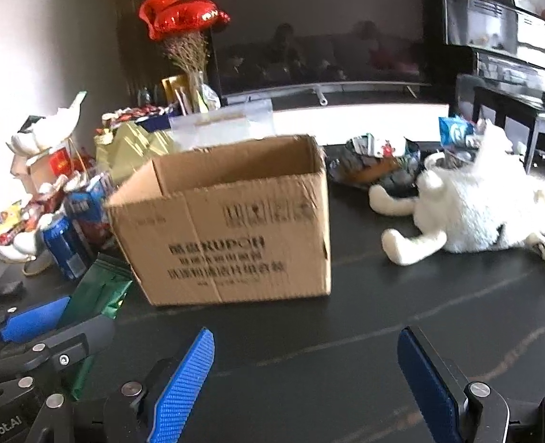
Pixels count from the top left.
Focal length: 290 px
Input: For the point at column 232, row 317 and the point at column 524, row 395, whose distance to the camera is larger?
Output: the point at column 232, row 317
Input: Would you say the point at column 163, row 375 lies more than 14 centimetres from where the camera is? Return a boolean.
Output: false
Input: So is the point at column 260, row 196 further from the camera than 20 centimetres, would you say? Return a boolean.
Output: true
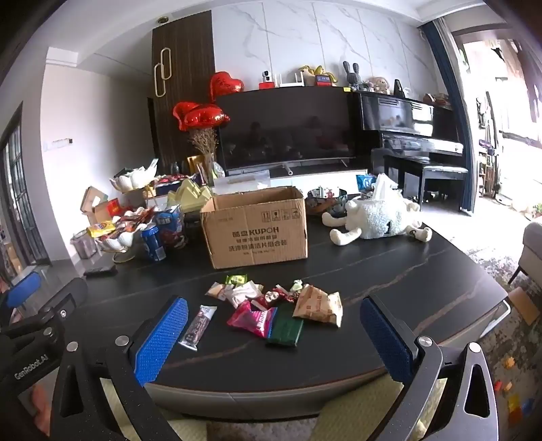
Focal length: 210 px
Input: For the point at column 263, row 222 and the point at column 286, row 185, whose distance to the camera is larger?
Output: the point at column 286, row 185
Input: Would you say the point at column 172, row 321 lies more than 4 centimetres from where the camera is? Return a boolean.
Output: true
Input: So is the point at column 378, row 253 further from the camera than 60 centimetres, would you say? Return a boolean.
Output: false
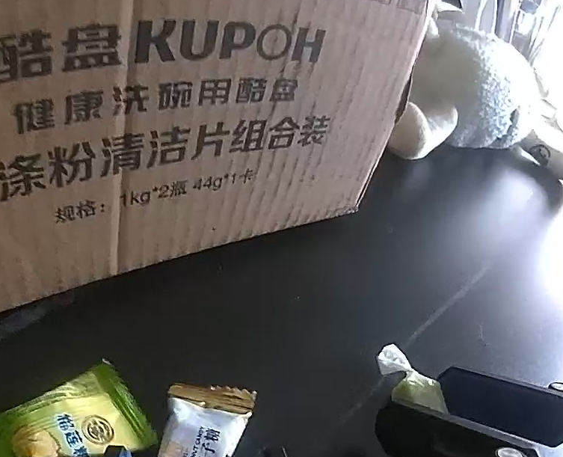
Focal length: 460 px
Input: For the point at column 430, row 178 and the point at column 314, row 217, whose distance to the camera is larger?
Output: the point at column 430, row 178
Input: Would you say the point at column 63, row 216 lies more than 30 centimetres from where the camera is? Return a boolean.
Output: false
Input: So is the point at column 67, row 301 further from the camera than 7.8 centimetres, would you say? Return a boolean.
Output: true
